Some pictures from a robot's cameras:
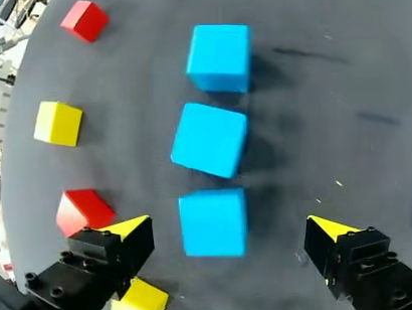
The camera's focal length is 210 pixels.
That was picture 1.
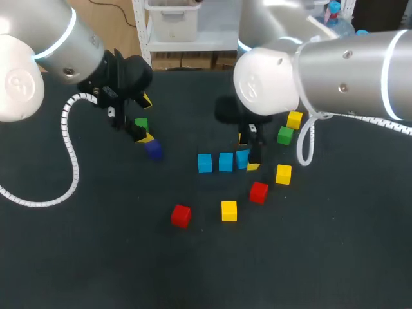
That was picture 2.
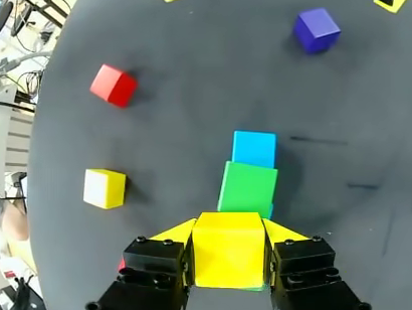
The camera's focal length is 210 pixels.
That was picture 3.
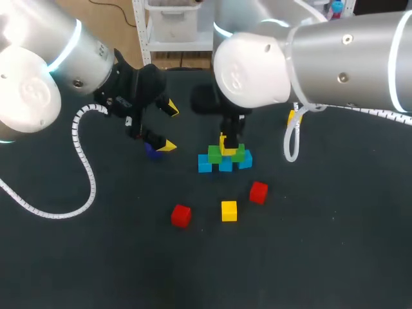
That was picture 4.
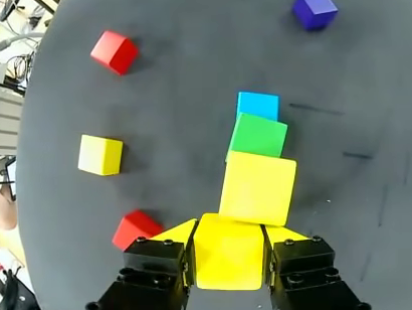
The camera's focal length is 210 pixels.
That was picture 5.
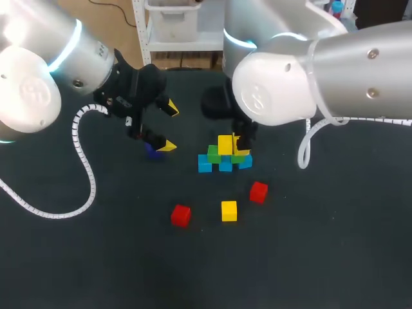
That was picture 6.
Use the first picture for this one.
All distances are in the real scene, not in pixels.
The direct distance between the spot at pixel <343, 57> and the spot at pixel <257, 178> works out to 99 mm.
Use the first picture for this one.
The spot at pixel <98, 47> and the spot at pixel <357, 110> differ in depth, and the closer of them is the spot at pixel <357, 110>.
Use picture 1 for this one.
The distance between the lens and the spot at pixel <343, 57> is 108 mm.
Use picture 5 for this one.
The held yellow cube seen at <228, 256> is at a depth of 83 mm.
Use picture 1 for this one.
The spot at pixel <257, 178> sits 120 mm from the camera.
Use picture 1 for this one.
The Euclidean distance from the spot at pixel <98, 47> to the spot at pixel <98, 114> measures 65 mm.
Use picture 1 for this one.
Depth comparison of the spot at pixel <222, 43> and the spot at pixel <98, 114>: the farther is the spot at pixel <98, 114>.
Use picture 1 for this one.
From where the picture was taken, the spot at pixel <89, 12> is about 133 mm away.
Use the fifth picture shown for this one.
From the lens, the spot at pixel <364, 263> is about 159 mm away.
